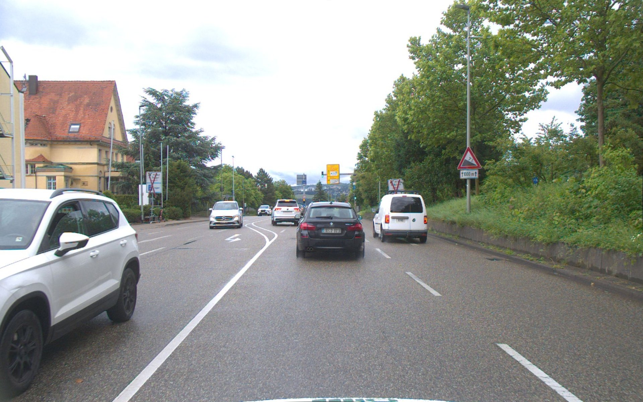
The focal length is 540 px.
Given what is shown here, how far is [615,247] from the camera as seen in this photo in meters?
10.6

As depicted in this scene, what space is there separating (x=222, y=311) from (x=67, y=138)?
6530 centimetres

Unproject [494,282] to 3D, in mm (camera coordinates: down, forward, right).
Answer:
(1554, 10379, 3223)

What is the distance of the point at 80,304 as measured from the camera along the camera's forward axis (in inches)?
208

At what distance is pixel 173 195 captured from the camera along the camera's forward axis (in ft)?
178

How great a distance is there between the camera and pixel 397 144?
37.0m

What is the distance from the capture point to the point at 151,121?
65224 mm

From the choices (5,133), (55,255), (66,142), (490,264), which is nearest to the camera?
(55,255)

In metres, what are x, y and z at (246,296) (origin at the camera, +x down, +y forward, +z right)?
(1.52, 8.78, -1.29)

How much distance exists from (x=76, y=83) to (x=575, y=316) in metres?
73.8

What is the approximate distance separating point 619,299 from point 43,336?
27.4 ft

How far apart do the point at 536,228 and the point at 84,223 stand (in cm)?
1145

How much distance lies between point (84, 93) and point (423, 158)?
51795mm

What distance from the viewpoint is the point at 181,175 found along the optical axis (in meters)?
55.6

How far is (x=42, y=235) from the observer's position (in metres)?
5.68

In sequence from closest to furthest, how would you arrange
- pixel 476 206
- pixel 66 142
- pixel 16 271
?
1. pixel 16 271
2. pixel 476 206
3. pixel 66 142

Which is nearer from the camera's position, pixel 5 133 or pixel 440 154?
pixel 440 154

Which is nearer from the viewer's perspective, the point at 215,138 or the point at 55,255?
the point at 55,255

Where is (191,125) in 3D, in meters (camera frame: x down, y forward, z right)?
(-8.63, 67.28, -16.81)

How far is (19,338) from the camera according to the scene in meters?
4.25

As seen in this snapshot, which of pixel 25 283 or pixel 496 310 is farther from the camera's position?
pixel 496 310

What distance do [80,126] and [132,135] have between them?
32.7 ft

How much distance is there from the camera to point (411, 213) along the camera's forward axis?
64.9 feet
